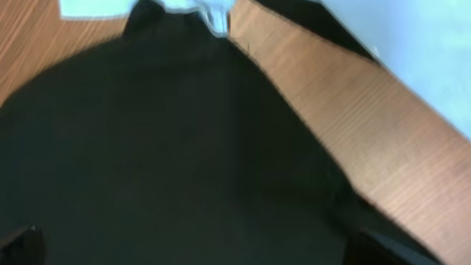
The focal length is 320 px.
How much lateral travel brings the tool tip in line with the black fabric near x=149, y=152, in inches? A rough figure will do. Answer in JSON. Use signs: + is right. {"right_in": -2}
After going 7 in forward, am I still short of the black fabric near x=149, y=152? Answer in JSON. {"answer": true}
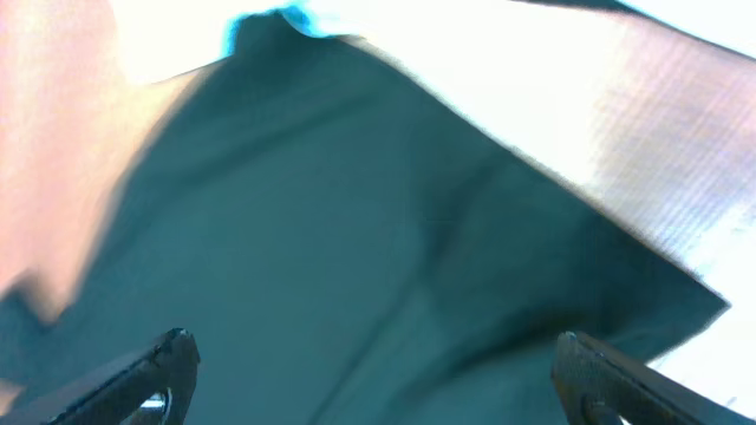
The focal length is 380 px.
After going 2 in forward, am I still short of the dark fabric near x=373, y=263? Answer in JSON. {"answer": true}
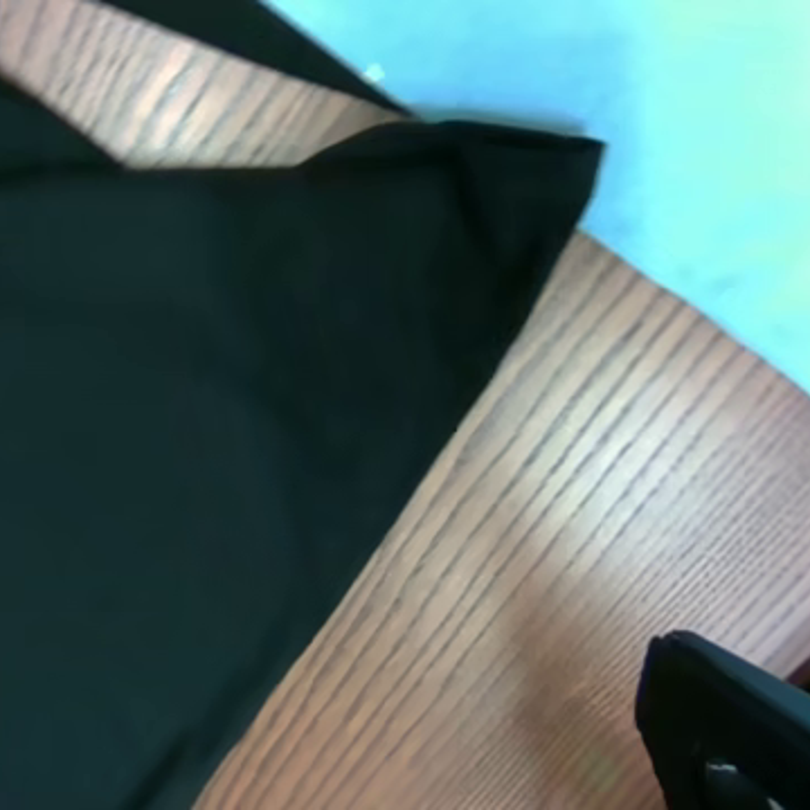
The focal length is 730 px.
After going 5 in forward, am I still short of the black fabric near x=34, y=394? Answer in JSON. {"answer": true}
